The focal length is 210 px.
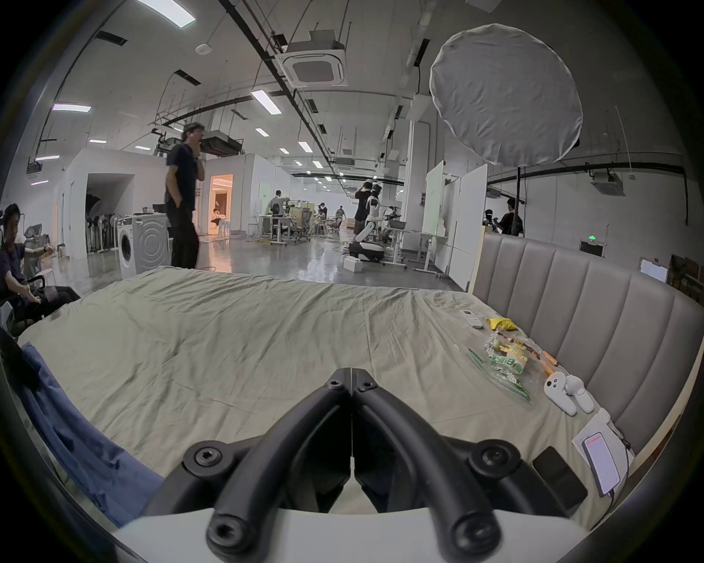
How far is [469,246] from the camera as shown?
2.60 m

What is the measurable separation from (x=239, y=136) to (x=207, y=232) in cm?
365.4

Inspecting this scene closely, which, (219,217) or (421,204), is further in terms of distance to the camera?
(219,217)

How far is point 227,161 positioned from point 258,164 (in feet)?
3.96

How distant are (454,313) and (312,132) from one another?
23.007 ft

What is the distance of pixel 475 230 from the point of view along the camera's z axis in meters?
2.42

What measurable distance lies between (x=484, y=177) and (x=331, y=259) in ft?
10.07

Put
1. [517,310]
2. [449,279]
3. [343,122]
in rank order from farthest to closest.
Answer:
[343,122]
[449,279]
[517,310]

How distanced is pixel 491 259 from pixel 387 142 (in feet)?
23.49

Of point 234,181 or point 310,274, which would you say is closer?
point 310,274

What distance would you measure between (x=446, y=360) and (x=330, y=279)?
8.015 feet

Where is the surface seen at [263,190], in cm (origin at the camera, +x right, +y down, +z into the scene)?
(-321.7, -331.5, 665.8)

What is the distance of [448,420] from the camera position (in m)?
0.30

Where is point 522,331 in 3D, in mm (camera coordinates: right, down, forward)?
(648, 189, 606)

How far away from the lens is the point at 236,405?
0.945 feet

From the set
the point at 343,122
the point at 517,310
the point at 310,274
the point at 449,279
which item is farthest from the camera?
the point at 343,122

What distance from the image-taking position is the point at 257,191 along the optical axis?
253.24 inches

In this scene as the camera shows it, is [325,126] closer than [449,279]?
No

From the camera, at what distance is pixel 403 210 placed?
5602mm

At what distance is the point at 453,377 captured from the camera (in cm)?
41.8

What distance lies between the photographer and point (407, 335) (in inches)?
23.56

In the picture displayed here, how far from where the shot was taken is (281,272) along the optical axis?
3.00 meters

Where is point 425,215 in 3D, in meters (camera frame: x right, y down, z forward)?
(1.604, -1.462, 4.256)
